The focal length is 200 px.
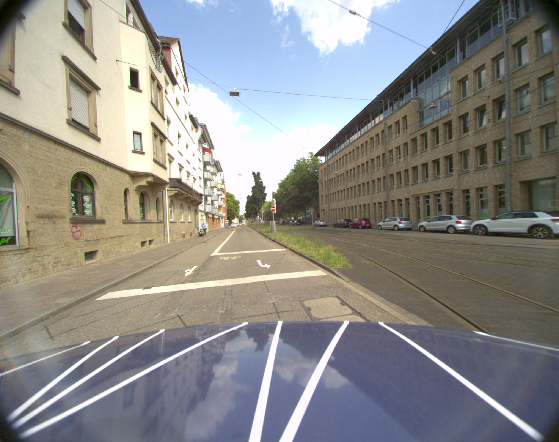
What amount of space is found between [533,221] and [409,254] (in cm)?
865

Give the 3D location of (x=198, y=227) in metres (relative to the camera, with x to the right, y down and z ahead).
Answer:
(-11.62, 0.57, 27.92)

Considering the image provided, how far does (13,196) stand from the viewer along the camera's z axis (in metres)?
5.59

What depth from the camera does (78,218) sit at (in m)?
7.82

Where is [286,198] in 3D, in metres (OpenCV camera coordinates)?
(1.88, -7.37, 58.40)

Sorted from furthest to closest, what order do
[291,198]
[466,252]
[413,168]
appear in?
[291,198] > [413,168] > [466,252]

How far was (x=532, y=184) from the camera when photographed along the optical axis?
14.4 m

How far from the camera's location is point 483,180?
16412 millimetres

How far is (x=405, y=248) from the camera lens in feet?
31.7

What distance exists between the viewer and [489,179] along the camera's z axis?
16118 millimetres

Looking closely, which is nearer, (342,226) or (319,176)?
(342,226)

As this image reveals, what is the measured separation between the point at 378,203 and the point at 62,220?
31.8 m

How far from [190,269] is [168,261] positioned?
2.77 meters

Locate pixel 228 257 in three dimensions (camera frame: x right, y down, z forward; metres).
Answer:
(-2.53, 1.66, 9.46)

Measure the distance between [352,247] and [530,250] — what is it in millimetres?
6950

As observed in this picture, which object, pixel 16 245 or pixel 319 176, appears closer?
pixel 16 245

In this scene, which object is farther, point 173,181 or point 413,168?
point 413,168

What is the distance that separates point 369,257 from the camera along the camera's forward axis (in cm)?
782

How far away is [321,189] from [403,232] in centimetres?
3312

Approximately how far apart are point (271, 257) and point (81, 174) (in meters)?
8.33

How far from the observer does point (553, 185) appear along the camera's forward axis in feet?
44.3

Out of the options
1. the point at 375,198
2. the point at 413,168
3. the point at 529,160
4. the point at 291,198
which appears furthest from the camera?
the point at 291,198

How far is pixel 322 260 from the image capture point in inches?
263
